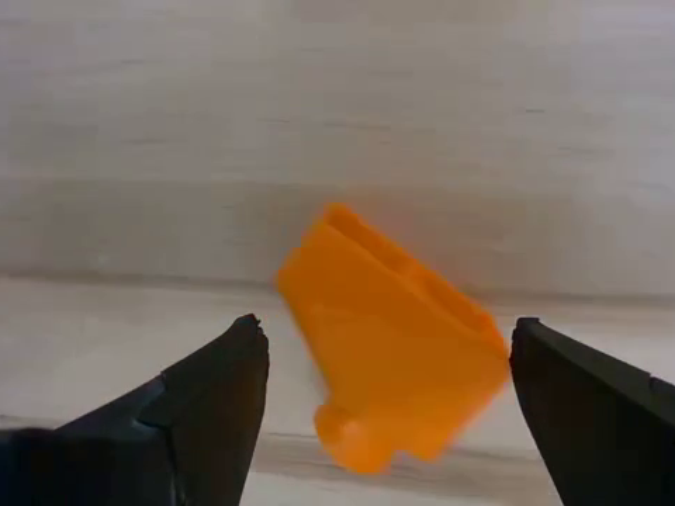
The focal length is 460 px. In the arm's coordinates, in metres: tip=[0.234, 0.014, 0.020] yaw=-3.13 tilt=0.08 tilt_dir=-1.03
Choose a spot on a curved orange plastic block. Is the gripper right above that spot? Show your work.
Curved orange plastic block: pixel (407, 345)
Going straight down, the gripper lands at: (391, 335)
Error right in the picture ≈ 0.003 m
Error up in the picture ≈ -0.003 m
Picture right, in the arm's axes = (cos(yaw), sin(yaw)) = (cos(-3.13), sin(-3.13)) = (-1.000, -0.012)
Picture up, in the arm's axes = (-sin(yaw), cos(yaw)) = (0.012, -1.000)
Move = error right × picture right + error up × picture up = 0.003 × (-1.000, -0.012) + (-0.003) × (0.012, -1.000) = (-0.003, 0.003) m
Goal = tip + move = (0.234, 0.014) + (-0.003, 0.003) = (0.231, 0.017) m
Distance to move = √((-0.003)² + 0.003²) = 0.004 m
Lined up (within 0.02 m)? 0.004 < 0.02, so yes
